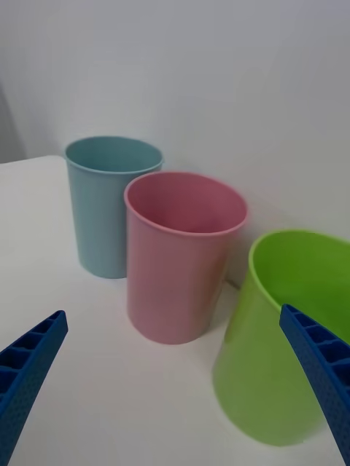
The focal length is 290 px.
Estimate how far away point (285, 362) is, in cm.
26.1
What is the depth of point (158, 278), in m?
0.37
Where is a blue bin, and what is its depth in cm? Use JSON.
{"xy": [109, 211], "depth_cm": 45.7}
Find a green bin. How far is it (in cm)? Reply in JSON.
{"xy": [270, 378], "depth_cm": 28.4}
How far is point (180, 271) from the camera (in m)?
0.35
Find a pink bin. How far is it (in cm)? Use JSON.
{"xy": [179, 269], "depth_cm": 34.9}
